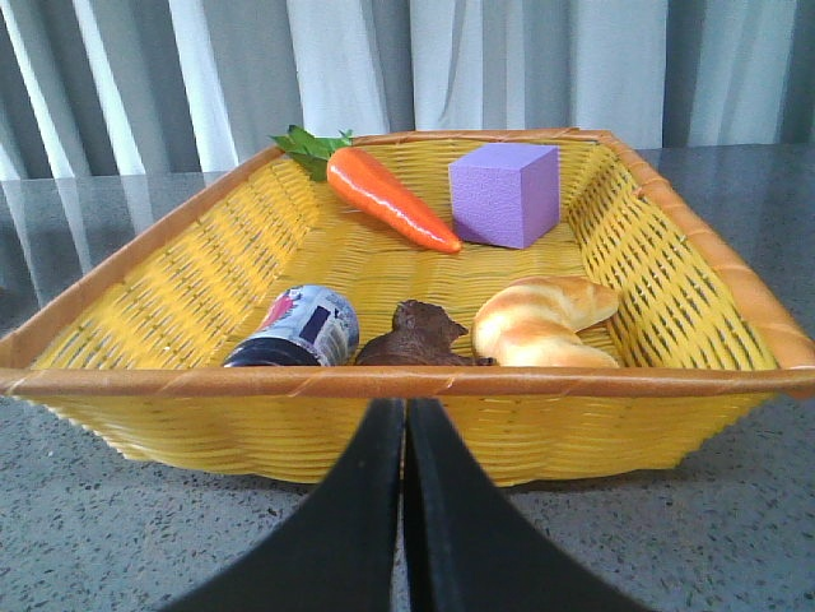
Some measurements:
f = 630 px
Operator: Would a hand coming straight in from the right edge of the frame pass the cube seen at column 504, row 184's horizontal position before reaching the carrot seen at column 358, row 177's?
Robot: yes
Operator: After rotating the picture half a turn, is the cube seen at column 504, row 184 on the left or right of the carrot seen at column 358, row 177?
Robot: left
